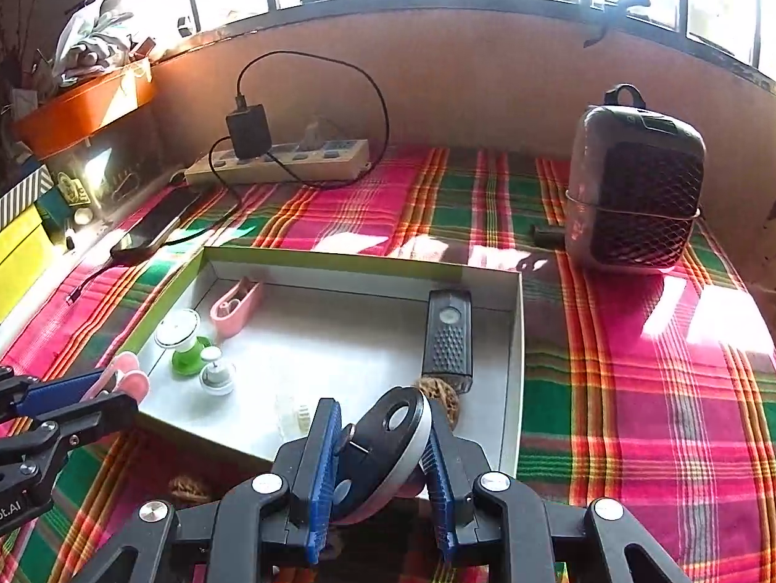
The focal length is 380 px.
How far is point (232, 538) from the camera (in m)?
0.060
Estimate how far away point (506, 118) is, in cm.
42.6
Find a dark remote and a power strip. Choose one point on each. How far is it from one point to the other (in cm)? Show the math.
Dark remote: pixel (448, 359), depth ≈ 19.9 cm
Power strip: pixel (338, 158), depth ≈ 41.3 cm
Offset in the image plane ≈ 22.0 cm
Depth offset = 41.3 - 19.9 = 21.4 cm
Distance = sqrt(offset in the image plane^2 + depth offset^2) = sqrt(22.0^2 + 21.4^2) = 30.7 cm
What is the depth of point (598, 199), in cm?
22.5
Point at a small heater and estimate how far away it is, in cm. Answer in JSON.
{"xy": [636, 167], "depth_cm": 20.1}
